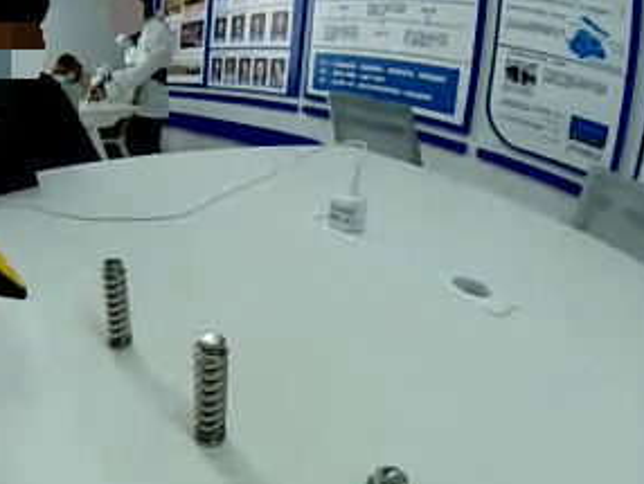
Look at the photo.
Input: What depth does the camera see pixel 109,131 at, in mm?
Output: 2243 millimeters
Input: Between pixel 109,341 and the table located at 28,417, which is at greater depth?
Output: Pixel 109,341
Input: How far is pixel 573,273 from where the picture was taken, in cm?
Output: 58.7 centimeters
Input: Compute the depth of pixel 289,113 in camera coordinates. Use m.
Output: 3.128 meters
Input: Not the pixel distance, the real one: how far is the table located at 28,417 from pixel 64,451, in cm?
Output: 3.5 centimeters
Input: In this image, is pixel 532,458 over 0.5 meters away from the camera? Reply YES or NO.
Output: NO
